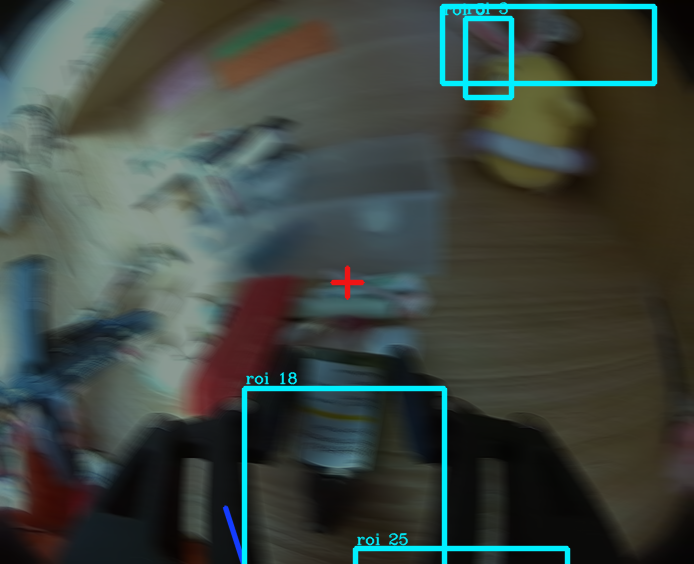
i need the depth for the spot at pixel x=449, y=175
33 cm
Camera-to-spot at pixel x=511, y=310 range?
16 cm
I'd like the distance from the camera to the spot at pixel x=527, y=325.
15 cm
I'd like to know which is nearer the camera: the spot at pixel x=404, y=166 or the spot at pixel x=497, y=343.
The spot at pixel x=497, y=343
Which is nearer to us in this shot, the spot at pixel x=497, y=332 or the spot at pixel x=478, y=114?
The spot at pixel x=497, y=332
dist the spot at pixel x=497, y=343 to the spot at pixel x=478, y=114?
35 cm
